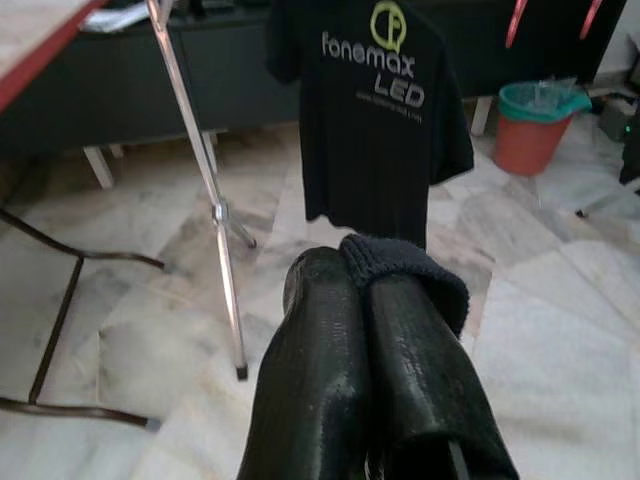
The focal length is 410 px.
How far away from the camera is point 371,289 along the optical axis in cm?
7.4

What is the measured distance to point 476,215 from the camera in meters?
1.305

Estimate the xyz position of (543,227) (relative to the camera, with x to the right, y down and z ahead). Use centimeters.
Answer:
(67.9, -3.4, 124.7)

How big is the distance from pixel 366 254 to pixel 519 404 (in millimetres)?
927

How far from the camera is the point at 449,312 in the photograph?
0.086 meters

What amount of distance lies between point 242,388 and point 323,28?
74.3 centimetres

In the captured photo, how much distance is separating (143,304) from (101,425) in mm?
321

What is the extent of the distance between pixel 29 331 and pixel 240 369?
1.922 feet

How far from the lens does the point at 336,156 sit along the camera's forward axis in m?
0.838

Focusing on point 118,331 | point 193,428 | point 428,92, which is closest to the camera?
point 428,92

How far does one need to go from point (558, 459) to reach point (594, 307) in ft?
1.384

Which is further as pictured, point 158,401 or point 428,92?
point 158,401

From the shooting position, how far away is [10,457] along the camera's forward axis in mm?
812

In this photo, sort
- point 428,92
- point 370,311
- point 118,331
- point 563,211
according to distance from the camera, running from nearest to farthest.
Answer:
point 370,311 → point 428,92 → point 118,331 → point 563,211

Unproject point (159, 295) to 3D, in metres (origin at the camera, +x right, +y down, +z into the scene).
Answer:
(-0.452, 0.156, 1.102)

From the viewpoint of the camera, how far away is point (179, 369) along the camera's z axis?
0.929m

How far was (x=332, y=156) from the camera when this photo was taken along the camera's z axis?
2.782ft

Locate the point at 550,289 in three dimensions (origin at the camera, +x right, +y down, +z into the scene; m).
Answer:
(0.597, 0.135, 1.062)

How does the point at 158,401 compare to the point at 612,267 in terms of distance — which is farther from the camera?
the point at 612,267

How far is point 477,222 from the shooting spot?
1.275 m

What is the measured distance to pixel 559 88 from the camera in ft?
4.293

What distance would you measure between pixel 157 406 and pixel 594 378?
95.4cm
